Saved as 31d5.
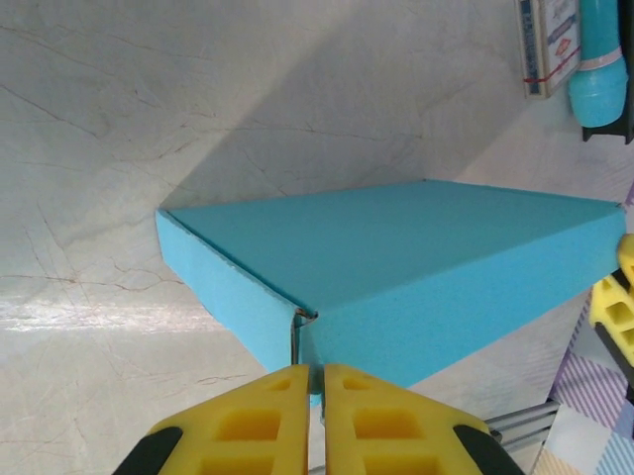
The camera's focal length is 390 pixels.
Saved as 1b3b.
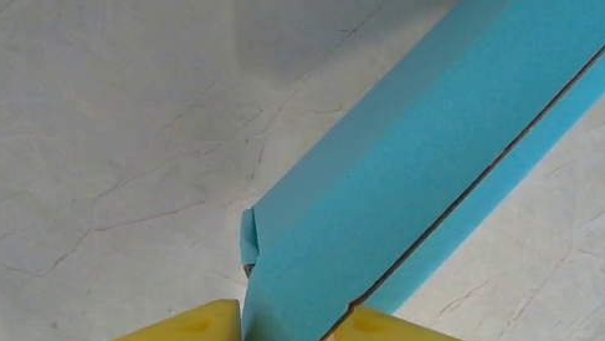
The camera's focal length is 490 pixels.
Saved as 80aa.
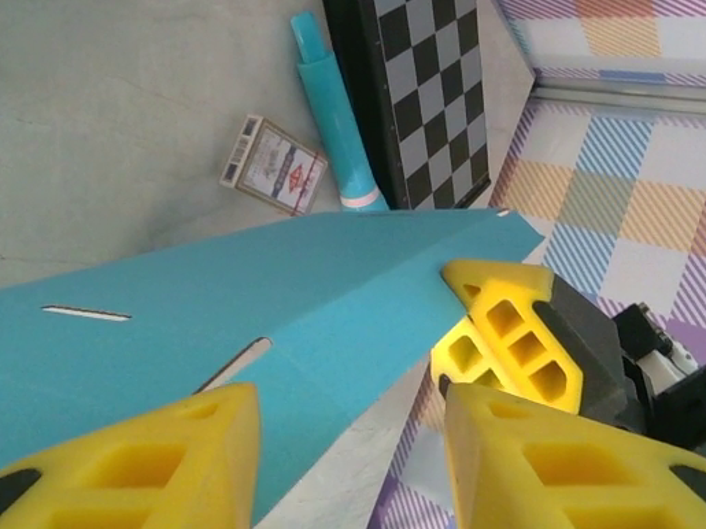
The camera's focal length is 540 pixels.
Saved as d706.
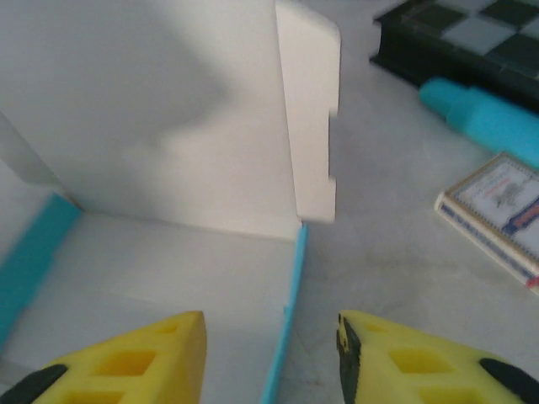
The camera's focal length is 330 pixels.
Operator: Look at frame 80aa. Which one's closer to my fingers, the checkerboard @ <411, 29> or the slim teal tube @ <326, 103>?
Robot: slim teal tube
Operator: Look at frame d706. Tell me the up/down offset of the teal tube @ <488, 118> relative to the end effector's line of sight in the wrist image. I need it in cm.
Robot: up by 2.4
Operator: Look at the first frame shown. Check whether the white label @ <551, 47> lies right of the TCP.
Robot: Yes
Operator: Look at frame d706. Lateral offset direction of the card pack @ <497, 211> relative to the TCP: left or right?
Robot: right
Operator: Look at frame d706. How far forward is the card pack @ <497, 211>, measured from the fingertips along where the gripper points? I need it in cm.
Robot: 11.3
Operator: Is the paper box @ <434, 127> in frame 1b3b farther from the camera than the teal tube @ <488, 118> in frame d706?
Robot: No
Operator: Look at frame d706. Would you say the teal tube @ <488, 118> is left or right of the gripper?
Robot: right
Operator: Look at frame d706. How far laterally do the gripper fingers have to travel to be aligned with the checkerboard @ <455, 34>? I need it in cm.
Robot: right by 15.4
